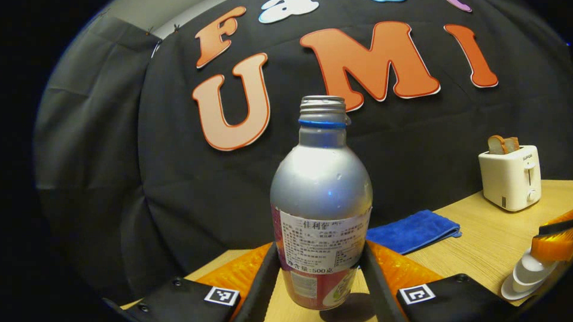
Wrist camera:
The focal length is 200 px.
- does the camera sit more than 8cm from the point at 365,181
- yes
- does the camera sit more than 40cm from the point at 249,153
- yes
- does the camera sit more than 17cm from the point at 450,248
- yes
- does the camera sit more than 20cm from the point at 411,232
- yes
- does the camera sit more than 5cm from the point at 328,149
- yes
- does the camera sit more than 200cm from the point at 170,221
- no
